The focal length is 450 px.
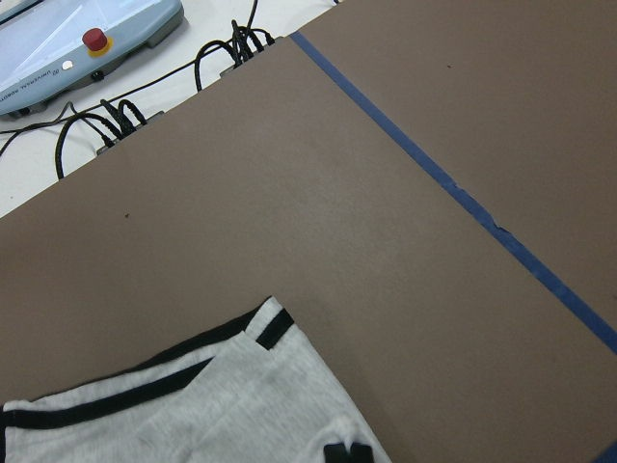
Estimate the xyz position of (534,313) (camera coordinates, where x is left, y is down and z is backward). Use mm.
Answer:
(-139, 52, -275)

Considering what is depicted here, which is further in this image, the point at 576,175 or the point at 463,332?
the point at 576,175

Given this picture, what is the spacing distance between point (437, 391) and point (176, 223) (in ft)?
0.747

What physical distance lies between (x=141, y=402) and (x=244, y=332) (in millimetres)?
81

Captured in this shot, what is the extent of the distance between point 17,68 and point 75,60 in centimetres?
11.0

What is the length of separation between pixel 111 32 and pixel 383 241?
19.87 inches

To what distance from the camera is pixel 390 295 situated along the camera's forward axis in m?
0.297

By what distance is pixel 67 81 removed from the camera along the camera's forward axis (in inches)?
23.16

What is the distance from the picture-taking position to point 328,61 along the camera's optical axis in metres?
0.408

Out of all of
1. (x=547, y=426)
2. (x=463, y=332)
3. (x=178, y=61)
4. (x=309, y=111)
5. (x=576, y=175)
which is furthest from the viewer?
(x=178, y=61)

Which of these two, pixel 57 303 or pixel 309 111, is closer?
pixel 57 303

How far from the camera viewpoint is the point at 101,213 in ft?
1.230

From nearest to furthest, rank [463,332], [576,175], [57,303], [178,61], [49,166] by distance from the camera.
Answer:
[463,332] → [576,175] → [57,303] → [49,166] → [178,61]

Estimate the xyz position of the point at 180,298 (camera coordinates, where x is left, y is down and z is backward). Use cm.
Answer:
(9.4, 5.0, -32.5)

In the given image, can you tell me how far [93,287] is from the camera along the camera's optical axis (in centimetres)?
34.3

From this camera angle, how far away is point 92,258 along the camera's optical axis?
35.5cm

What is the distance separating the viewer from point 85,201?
38.5cm

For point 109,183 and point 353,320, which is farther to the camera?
point 109,183

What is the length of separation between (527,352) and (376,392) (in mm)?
93

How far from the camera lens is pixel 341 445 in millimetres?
249

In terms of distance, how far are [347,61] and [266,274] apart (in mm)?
213

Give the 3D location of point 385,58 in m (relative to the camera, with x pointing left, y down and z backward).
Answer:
(-0.067, -0.153, -0.397)

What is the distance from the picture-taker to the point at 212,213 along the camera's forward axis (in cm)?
35.4
